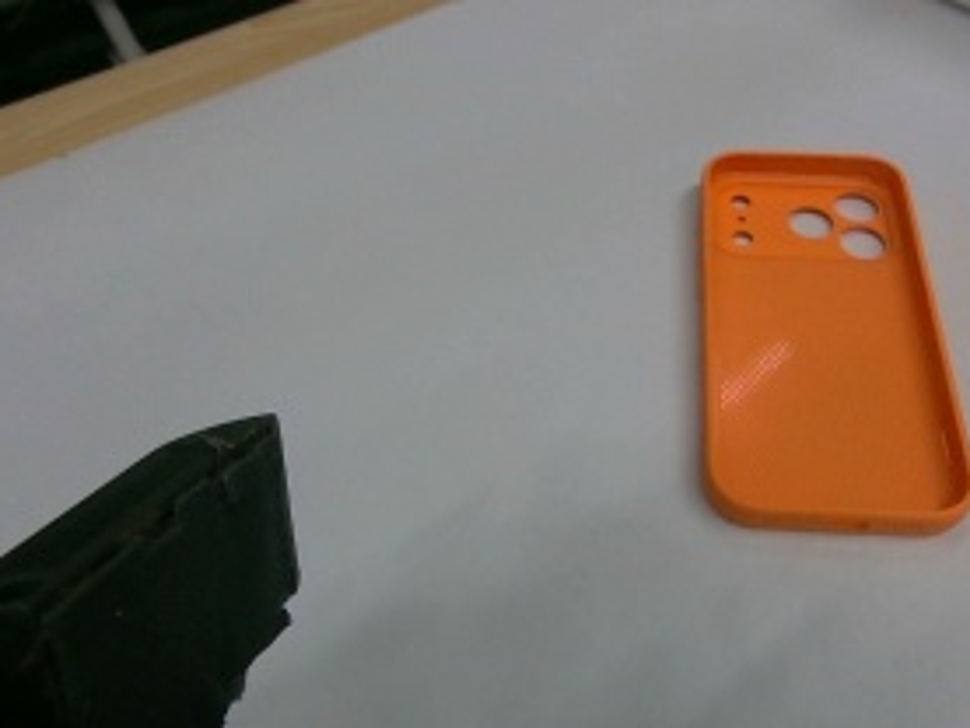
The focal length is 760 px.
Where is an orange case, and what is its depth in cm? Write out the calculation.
Pixel: (835, 428)
Endpoints: (707, 344), (945, 341)
Span in the image = √((945 − 707)² + (344 − 341)²) = 238 px
Real span ≈ 7.6 cm
Distance from the camera = focal length × real span / span in the image = 760 × 7.6 / 238 = 24.3 cm
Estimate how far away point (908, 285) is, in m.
0.263
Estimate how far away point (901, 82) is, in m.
0.337
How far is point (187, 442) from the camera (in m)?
0.078
